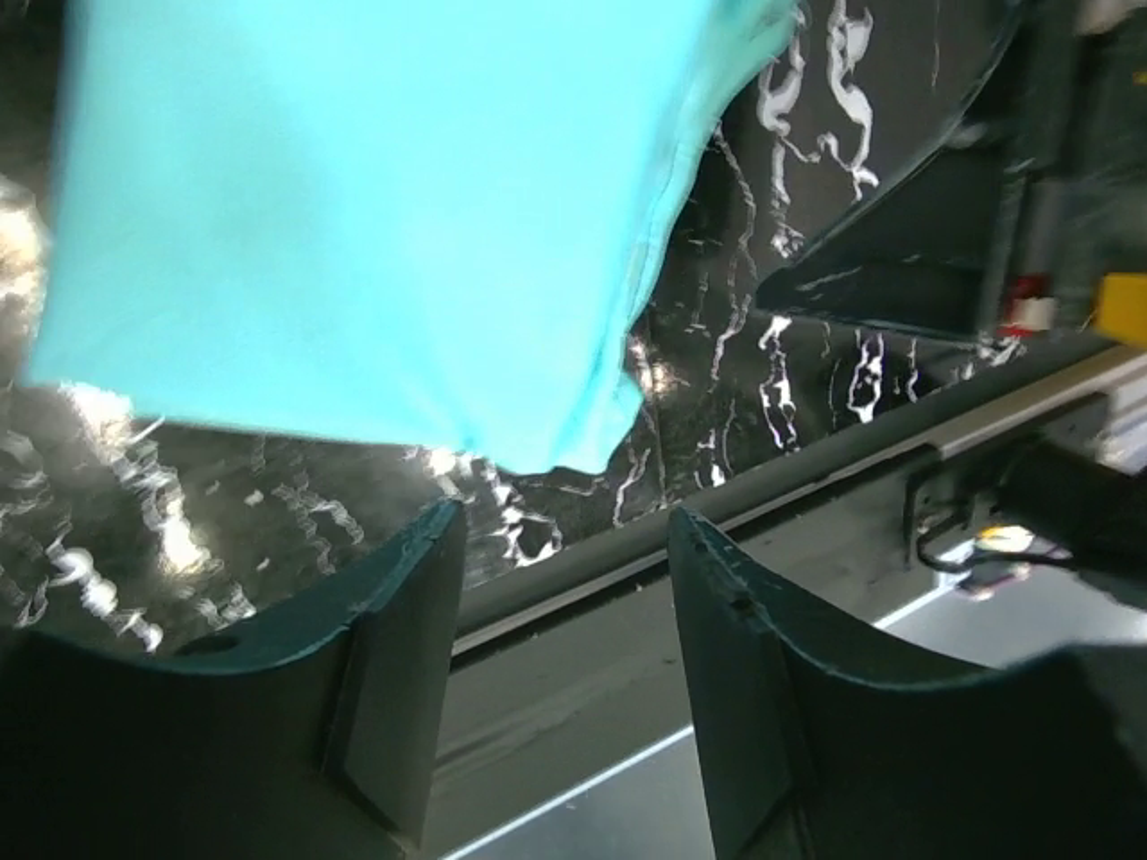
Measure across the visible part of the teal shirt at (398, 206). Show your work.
Actual span ≈ 21.0 cm
Edges: (53, 168), (668, 237)
Span in the image = sqrt((668 - 53)^2 + (237 - 168)^2) = 619 px
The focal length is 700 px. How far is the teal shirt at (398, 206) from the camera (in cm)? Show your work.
Distance = focal length * actual span / span in the image = 700 * 21.0 / 619 = 23.7 cm
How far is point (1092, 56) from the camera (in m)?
0.184
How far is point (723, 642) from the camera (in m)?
0.103
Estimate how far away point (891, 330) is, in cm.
24.0
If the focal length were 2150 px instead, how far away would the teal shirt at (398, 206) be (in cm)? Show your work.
Distance = focal length * actual span / span in the image = 2150 * 21.0 / 619 = 72.9 cm
